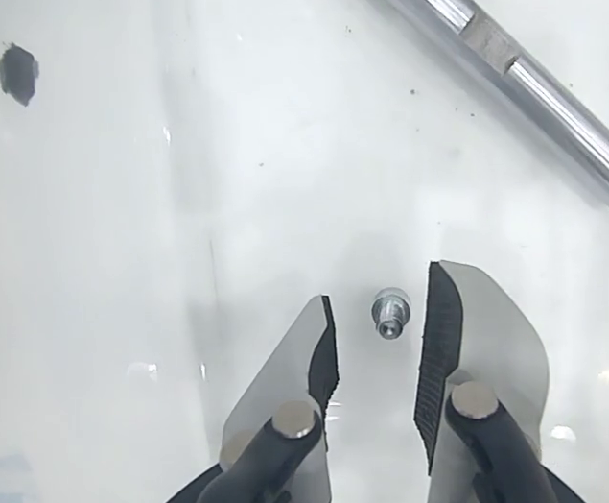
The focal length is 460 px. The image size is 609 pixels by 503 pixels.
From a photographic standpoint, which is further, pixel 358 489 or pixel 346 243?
pixel 358 489

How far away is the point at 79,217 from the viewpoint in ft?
0.548

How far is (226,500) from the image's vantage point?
72mm

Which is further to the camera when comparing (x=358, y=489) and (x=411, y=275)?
(x=358, y=489)

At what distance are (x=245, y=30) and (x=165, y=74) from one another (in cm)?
2.8

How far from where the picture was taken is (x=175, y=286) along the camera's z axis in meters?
0.168

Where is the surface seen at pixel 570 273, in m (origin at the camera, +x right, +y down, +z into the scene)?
(0.088, 0.008, 0.140)

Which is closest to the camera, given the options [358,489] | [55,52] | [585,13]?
[585,13]

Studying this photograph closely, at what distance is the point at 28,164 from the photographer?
16.6 cm

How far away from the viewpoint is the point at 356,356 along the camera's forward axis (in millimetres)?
163

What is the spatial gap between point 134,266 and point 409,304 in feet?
0.310

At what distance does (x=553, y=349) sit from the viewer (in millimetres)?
147

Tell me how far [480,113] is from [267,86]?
0.214 ft

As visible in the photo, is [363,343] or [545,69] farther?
[363,343]

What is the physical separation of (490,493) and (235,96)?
0.420 ft

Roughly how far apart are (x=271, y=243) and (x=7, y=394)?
12.0cm

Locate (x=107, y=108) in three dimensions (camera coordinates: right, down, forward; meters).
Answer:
(-0.060, -0.043, 0.155)

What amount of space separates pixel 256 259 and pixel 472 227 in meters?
0.073

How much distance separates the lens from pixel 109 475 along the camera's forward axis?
0.193 metres

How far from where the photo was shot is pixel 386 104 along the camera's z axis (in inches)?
5.47

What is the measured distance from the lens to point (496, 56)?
122mm

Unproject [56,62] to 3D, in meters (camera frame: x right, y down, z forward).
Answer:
(-0.075, -0.057, 0.155)

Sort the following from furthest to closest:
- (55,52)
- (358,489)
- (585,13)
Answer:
(358,489) > (55,52) > (585,13)
